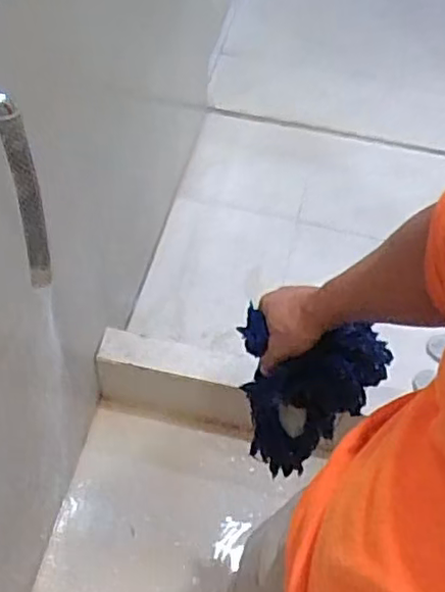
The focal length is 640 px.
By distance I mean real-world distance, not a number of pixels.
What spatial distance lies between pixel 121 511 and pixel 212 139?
1127mm

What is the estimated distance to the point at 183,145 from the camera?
6.616 ft

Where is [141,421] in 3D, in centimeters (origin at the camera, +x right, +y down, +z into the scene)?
(-18.0, 27.7, 140.8)

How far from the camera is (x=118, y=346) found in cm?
132.7

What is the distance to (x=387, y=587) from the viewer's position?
29.8 centimetres

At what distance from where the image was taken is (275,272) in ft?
6.133

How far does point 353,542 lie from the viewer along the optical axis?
33.9cm

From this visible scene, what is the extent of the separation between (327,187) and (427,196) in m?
0.297

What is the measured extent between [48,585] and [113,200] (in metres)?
1.158

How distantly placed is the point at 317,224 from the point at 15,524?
1.152 meters

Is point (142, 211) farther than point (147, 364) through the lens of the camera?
Yes

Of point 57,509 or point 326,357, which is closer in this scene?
point 326,357

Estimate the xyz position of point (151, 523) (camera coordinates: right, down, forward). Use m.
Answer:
(-0.147, 0.469, 1.306)

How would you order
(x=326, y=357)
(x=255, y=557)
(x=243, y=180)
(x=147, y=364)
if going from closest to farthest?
(x=255, y=557)
(x=326, y=357)
(x=147, y=364)
(x=243, y=180)

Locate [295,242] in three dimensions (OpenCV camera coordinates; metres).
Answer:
(0.208, -0.153, 1.862)

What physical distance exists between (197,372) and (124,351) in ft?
0.523

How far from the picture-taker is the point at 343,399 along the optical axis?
78.2 cm

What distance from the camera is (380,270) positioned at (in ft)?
1.962

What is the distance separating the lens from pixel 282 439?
2.580 feet

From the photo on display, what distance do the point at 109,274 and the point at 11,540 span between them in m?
1.002

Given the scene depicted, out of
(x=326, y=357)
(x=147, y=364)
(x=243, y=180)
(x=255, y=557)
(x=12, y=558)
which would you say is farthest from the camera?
(x=243, y=180)

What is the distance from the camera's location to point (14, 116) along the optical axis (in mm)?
506

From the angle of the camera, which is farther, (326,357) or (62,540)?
(62,540)
